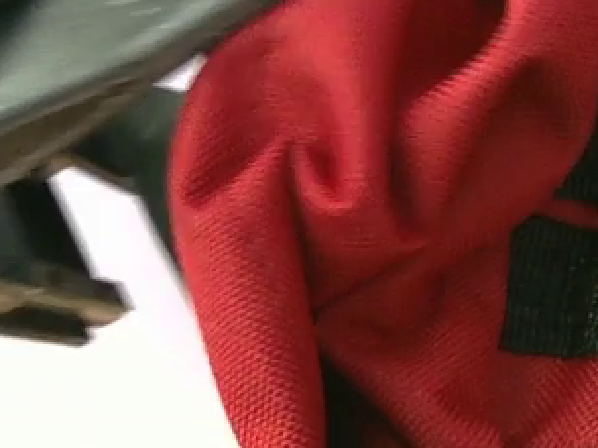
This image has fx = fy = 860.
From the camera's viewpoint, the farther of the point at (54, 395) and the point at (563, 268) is the point at (54, 395).
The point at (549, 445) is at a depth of 0.16 m.
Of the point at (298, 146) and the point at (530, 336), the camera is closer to the point at (298, 146).
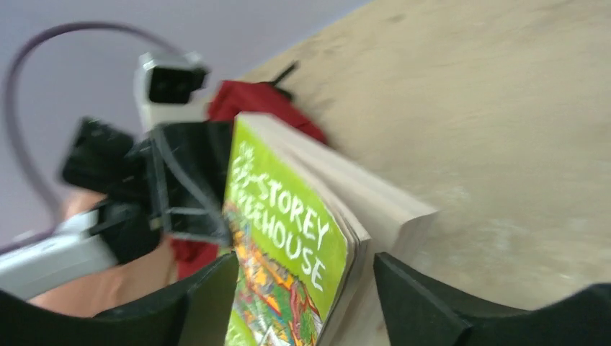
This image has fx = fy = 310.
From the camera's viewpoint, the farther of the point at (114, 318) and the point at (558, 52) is the point at (558, 52).
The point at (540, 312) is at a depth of 0.04 m.
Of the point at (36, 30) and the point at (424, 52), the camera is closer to the point at (424, 52).
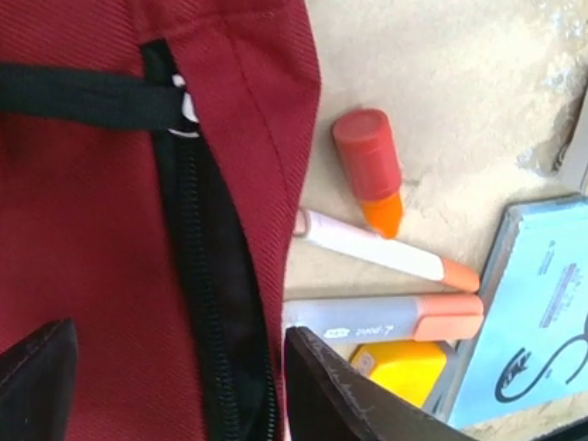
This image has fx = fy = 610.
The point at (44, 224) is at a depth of 0.14 m.
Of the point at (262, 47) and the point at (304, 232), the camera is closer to the point at (262, 47).
